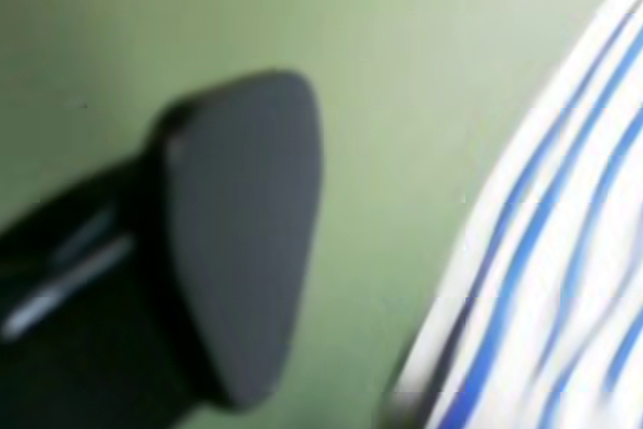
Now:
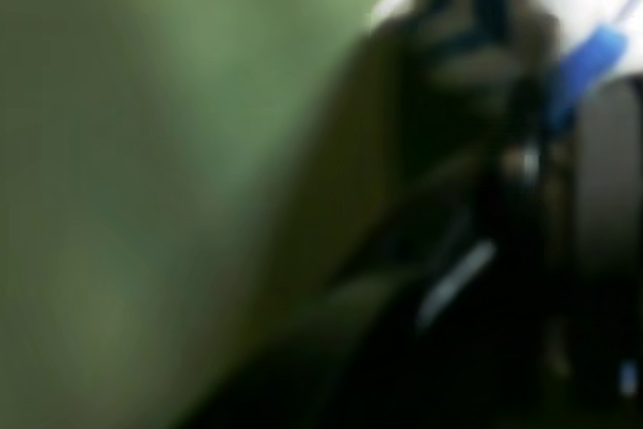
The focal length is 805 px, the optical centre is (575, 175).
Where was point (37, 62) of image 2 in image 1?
out of view
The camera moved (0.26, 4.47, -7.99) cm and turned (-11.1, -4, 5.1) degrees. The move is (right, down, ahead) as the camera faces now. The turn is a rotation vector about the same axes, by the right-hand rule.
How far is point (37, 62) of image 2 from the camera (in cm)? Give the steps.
In image 1: out of view, so can't triangulate
Depth: about 24.7 cm
